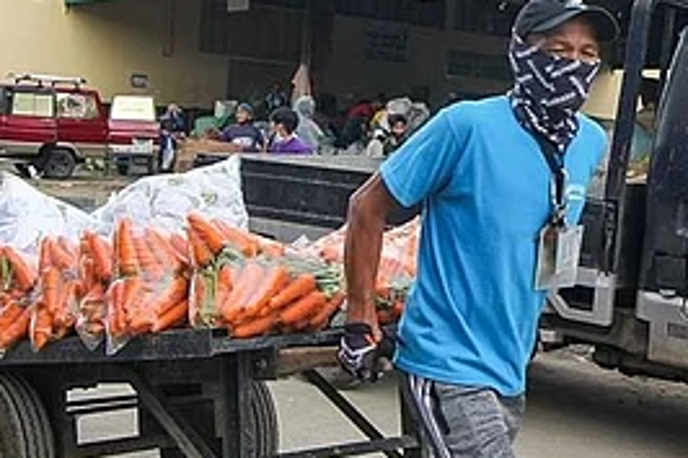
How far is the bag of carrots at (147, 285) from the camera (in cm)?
329.5
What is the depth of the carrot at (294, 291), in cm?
328.5
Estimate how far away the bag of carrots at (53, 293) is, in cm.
356.8
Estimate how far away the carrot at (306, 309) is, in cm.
329.9
